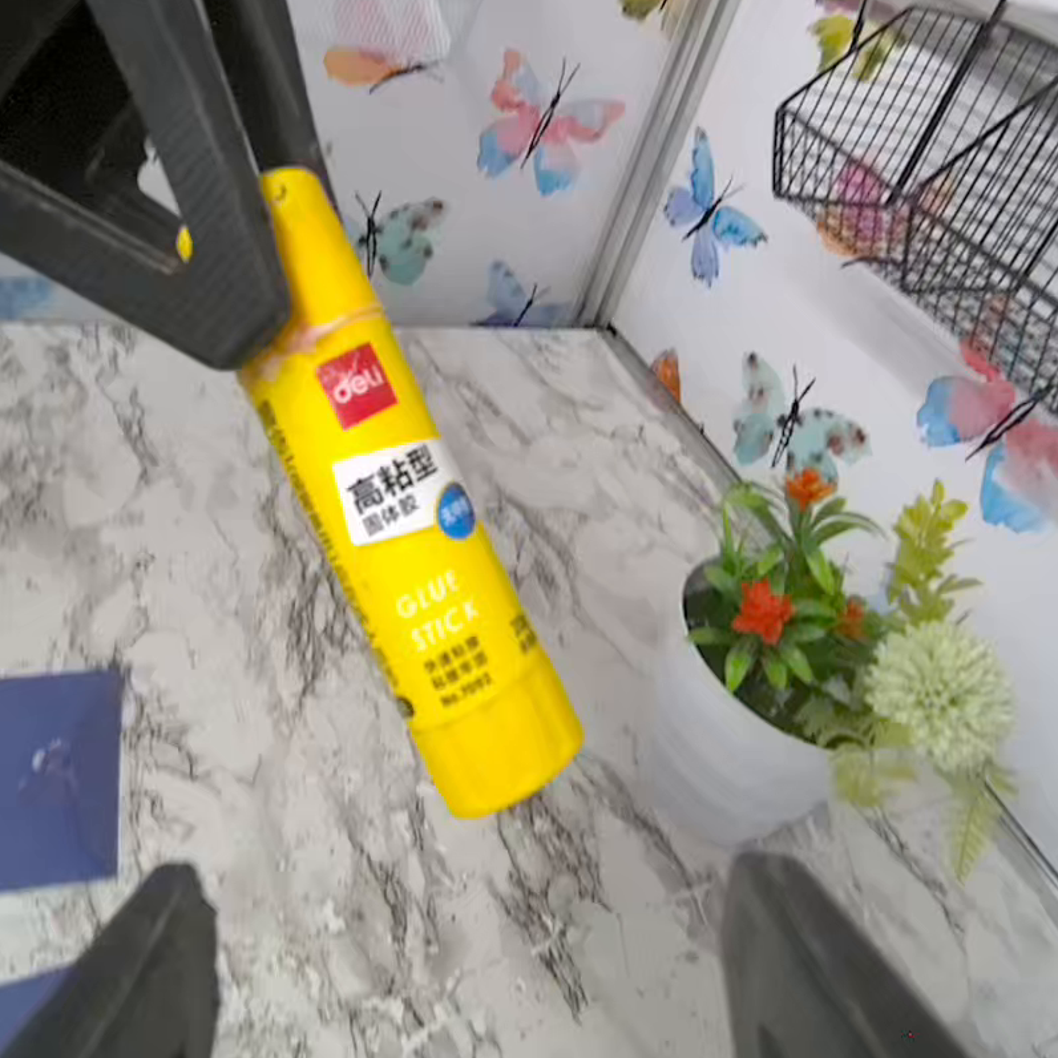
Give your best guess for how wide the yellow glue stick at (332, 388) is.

about 2.0 centimeters

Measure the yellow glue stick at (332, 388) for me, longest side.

about 6.8 centimeters

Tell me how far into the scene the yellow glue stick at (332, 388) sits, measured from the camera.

about 11.5 centimeters

